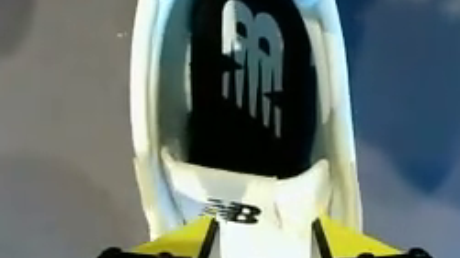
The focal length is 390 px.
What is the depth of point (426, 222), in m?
0.234
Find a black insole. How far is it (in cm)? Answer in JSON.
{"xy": [255, 110], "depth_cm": 17.1}
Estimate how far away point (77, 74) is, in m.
0.203
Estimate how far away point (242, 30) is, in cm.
16.4
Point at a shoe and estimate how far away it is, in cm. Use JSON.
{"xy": [239, 66], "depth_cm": 16.9}
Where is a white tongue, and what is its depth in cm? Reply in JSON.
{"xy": [202, 183], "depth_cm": 12.4}
